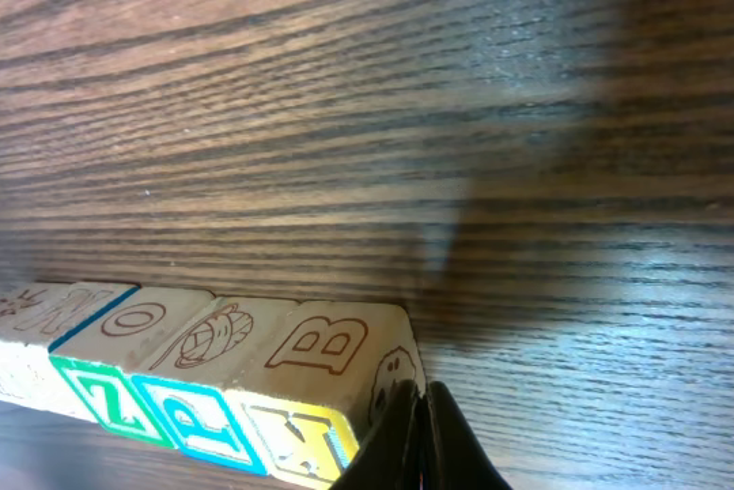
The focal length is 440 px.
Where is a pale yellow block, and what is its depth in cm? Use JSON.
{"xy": [22, 339], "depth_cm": 12.0}
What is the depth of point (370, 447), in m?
0.065
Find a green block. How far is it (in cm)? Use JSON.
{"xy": [101, 385], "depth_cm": 11.0}
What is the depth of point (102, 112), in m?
0.103
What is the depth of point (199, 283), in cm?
12.4
